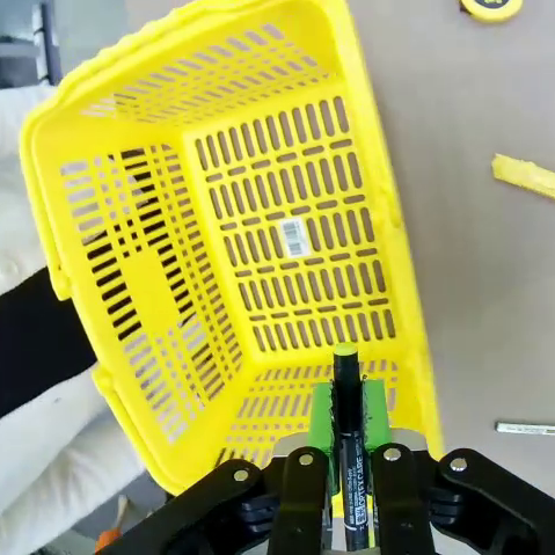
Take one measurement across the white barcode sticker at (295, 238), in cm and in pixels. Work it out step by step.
True size ≈ 4.0 cm
Edges: (291, 218), (299, 256)
Apparent size = √((299 - 291)² + (256 - 218)²) = 39 px
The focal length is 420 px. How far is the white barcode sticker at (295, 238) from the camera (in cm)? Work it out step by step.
Distance = focal length × true size / apparent size = 420 × 4.0 / 39 = 43.1 cm
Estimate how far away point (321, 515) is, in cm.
8.2
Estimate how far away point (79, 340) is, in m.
0.40
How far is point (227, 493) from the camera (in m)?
0.09
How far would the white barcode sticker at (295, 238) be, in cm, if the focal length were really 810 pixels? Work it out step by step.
Distance = focal length × true size / apparent size = 810 × 4.0 / 39 = 83.1 cm
